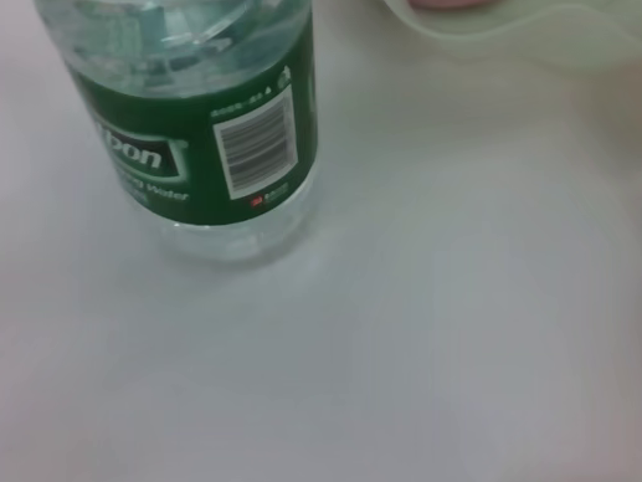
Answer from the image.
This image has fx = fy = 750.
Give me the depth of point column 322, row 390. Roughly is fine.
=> Roughly 21 centimeters.
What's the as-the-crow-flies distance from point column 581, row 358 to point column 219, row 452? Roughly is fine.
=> My estimate is 10 centimeters.
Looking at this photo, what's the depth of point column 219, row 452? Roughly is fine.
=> Around 20 centimeters.
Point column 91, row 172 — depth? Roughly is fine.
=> The camera is 24 centimeters from point column 91, row 172.
